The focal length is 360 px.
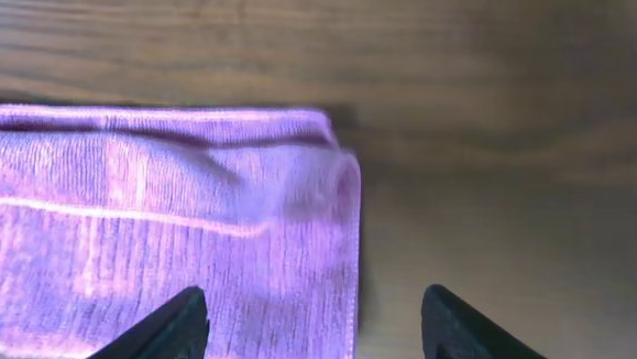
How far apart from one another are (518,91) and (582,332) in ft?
0.393

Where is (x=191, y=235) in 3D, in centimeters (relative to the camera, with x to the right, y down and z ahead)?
(-6.6, 2.9, 18.4)

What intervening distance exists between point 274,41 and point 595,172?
0.178 m

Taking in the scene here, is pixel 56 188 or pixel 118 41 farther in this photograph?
pixel 118 41

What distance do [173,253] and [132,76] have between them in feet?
0.341

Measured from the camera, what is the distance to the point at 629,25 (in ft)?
0.611

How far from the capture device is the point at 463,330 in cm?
7.1

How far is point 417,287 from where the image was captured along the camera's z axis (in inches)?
6.93

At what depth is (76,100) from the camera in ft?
0.661

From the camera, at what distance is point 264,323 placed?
17.2 cm

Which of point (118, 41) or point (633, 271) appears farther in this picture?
point (118, 41)

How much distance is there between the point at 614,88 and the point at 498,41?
0.061 meters

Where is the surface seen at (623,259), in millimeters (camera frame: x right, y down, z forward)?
(145, 38, 172)

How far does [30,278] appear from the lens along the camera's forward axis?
0.612 feet

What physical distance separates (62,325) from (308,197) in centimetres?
14.5

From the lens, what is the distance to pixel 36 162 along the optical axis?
7.12 inches

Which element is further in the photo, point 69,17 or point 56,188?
point 69,17

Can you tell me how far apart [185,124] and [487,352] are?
17.6 centimetres

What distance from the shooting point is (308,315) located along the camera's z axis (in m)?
0.170

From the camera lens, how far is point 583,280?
0.171 m

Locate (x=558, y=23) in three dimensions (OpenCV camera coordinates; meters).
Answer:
(0.125, -0.081, 0.189)
